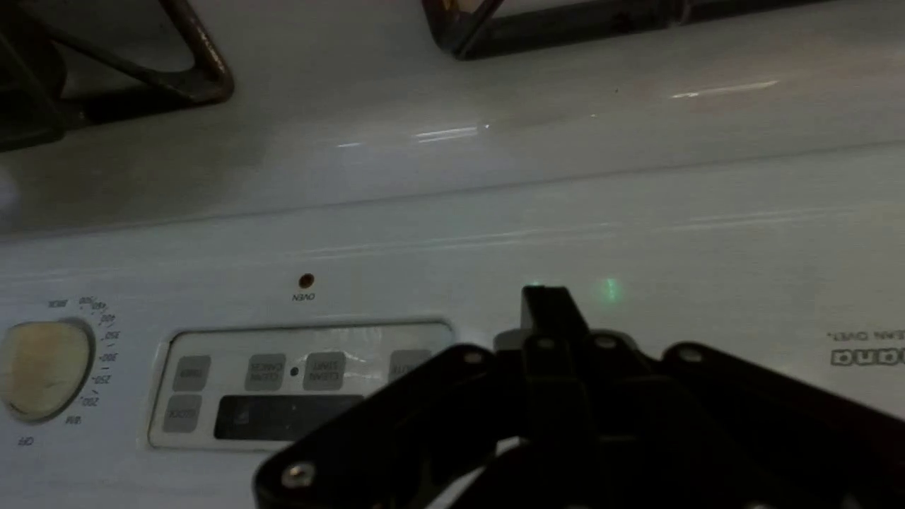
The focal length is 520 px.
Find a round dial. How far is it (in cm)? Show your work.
Position in the image: (45, 347)
Edge pixels: (45, 322), (45, 418)
Span in the image = 418 − 322 = 96 px
Real span ≈ 4.6 cm
Depth = focal length × real span ÷ span in the image = 520 × 4.6 ÷ 96 = 24.9 cm
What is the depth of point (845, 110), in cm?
27.8
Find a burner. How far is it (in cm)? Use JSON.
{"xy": [48, 104], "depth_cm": 28.9}
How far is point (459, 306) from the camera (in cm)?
21.5
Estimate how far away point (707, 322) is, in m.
0.19
